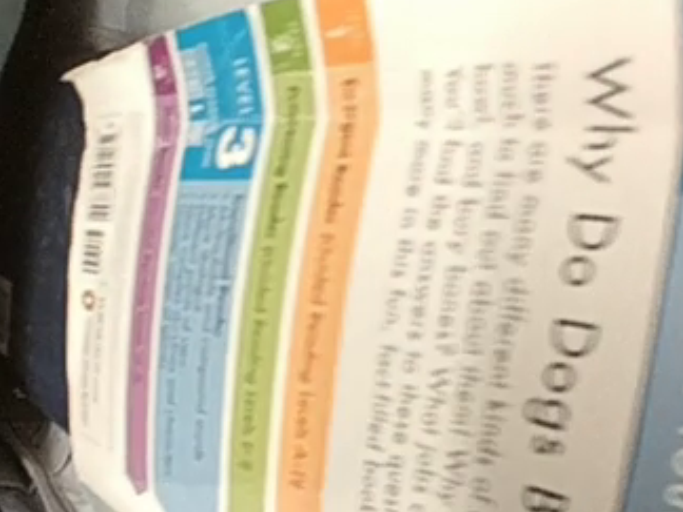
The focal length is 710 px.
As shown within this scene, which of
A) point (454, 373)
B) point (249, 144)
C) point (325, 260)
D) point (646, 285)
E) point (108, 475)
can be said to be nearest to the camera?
point (646, 285)

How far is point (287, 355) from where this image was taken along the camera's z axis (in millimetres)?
157

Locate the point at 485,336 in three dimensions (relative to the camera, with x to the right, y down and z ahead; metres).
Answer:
(0.025, 0.014, 0.120)

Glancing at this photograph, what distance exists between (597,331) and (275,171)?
0.089 meters

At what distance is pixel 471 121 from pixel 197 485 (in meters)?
0.120

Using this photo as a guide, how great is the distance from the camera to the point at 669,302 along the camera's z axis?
0.097m

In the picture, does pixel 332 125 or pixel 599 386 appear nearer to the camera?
pixel 599 386

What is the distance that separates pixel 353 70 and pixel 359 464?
82 mm

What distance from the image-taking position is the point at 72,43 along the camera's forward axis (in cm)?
30.1

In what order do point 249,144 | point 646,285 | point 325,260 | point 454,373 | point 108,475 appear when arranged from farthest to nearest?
point 108,475
point 249,144
point 325,260
point 454,373
point 646,285

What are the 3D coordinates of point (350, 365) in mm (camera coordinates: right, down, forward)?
(2, 22, 143)

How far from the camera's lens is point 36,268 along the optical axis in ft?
0.913

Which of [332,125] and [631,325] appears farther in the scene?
[332,125]

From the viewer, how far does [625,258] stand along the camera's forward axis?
0.103 m

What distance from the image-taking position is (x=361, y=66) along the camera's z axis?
5.73 inches

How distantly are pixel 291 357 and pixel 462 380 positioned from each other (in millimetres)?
46

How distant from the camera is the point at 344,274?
14.6cm

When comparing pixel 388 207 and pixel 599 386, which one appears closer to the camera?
pixel 599 386

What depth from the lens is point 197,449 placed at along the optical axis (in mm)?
182

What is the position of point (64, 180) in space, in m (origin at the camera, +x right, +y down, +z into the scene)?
(-0.106, -0.030, 0.257)

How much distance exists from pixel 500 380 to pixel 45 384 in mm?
217

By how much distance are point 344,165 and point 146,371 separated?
0.311ft

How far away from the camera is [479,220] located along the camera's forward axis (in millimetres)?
123
